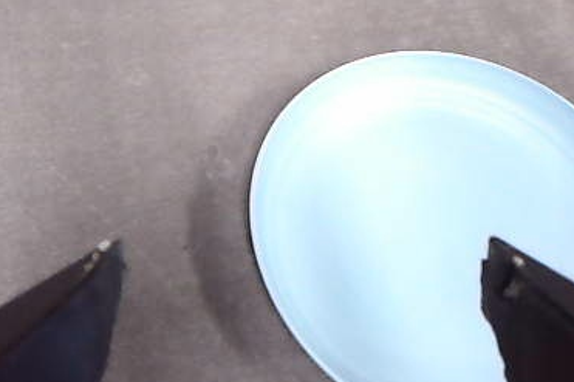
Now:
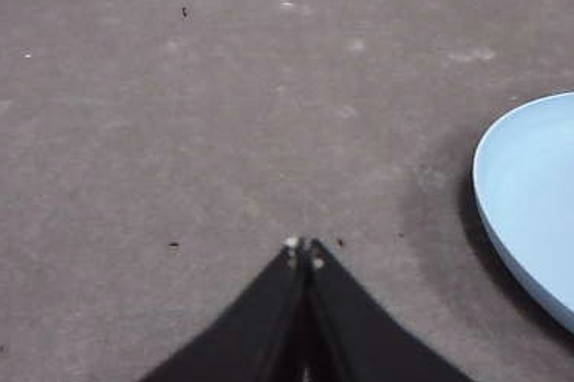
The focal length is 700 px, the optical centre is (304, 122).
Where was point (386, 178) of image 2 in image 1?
[174, 171]
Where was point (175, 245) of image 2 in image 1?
out of view
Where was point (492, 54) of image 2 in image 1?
out of view
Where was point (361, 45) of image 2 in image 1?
out of view
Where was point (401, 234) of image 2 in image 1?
[185, 246]
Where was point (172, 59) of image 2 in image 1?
out of view
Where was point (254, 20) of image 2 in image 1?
out of view
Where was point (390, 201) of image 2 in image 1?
[177, 203]
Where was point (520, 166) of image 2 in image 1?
[305, 151]
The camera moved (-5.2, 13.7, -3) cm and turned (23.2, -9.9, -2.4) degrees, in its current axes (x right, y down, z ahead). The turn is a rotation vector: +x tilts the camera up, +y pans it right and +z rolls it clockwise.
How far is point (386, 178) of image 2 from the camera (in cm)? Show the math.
Match in image 1: (174, 171)
Lens distortion: small
With the camera's turn undone = (174, 171) rotated by (-23.2, 9.9, 2.4) degrees = (282, 475)
Parallax in y = 475 − 178 = 297 px
Pixels from centre = 475 − 122 = 353 px
Depth = (focal length × move down − pixels from centre × move ahead) ÷ parallax = (700 × 13.7 − 353 × (-3)) ÷ 297 = (9590 − (-1059)) ÷ 297 = 10649 ÷ 297 = 35.9 cm
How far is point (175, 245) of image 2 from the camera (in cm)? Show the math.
Match in image 1: out of view, so can't triangulate
Depth ≈ 31.2 cm
